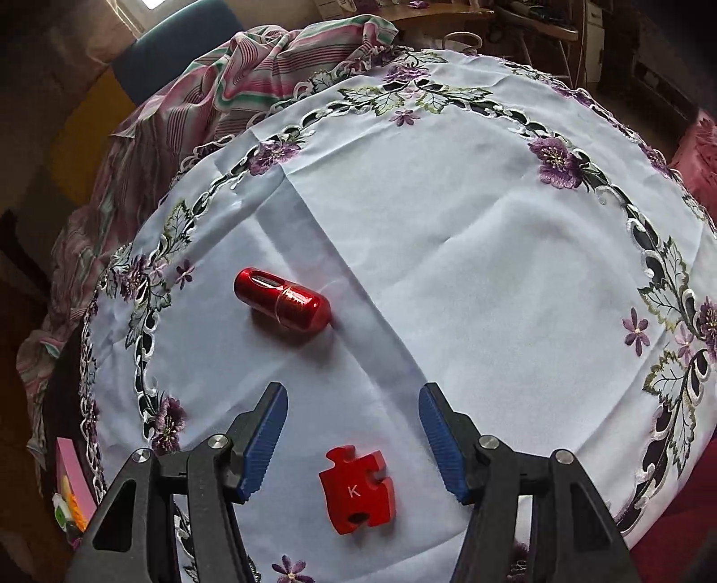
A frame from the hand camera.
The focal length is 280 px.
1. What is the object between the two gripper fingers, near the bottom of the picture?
A red puzzle piece marked K
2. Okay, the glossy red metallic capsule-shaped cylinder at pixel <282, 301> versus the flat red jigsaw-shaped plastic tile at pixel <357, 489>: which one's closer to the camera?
the flat red jigsaw-shaped plastic tile
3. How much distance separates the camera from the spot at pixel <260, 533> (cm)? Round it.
13cm
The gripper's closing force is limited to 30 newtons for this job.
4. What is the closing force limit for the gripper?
The closing force limit is 30 newtons.
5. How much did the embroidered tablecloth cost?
I can't tell the tablecloth's price from the photo.
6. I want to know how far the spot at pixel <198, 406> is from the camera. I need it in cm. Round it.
18cm
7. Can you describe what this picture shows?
A gripper with two black and blue fingers is over a table with a white flower-embroidered cloth, where a shiny red cylinder and a red puzzle piece lie.
